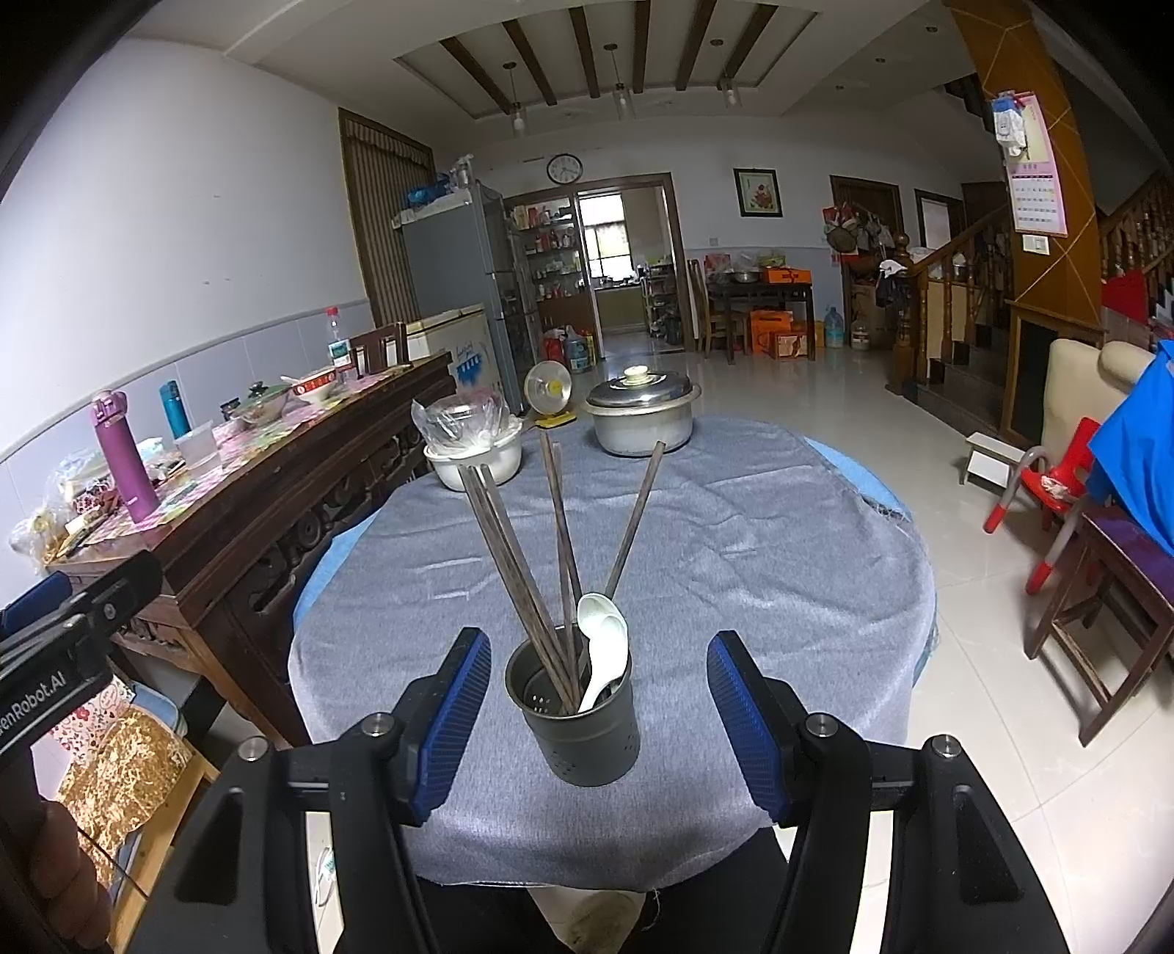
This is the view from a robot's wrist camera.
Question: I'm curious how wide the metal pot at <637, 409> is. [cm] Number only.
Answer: 18.9

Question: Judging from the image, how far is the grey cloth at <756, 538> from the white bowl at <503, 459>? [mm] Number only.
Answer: 436

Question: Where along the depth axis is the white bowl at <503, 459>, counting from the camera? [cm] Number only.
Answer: 75.0

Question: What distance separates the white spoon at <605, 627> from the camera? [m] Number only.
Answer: 0.268

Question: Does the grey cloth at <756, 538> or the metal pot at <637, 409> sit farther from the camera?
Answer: metal pot

